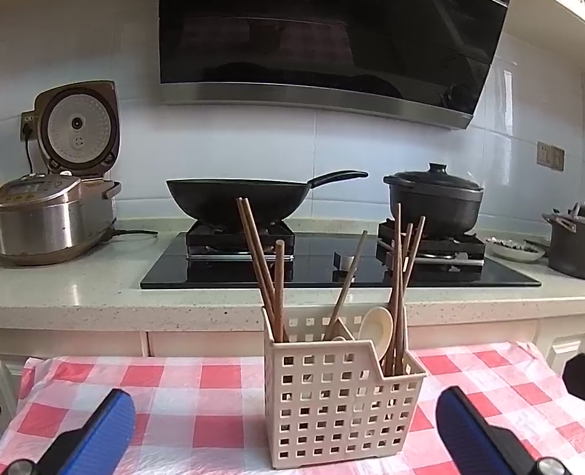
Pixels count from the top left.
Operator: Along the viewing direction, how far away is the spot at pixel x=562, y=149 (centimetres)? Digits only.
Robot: 120.1
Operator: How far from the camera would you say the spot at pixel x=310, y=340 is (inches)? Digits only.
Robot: 14.3
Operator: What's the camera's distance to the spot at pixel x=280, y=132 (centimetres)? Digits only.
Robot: 103.9
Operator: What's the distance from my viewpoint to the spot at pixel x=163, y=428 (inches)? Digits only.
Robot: 13.9
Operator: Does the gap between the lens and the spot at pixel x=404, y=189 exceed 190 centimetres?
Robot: nope
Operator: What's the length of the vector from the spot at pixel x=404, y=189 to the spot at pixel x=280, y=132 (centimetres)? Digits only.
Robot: 42.4
